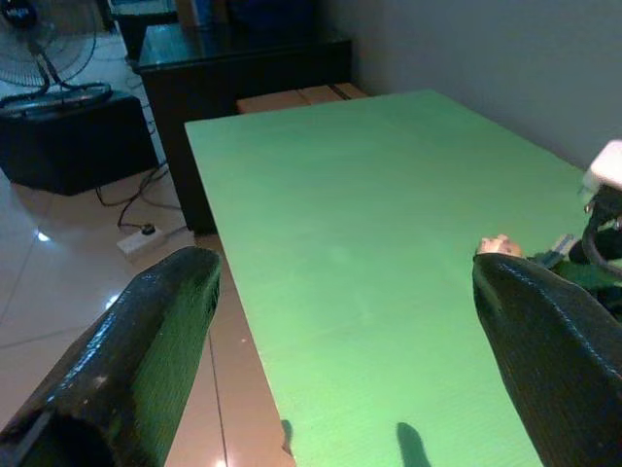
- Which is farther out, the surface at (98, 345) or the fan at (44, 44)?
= fan at (44, 44)
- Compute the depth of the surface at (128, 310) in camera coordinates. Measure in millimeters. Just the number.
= 67
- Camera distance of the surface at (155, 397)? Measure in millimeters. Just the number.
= 67
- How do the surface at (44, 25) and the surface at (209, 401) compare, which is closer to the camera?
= surface at (209, 401)
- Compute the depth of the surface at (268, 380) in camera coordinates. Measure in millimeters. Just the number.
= 279
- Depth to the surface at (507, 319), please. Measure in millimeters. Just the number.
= 83
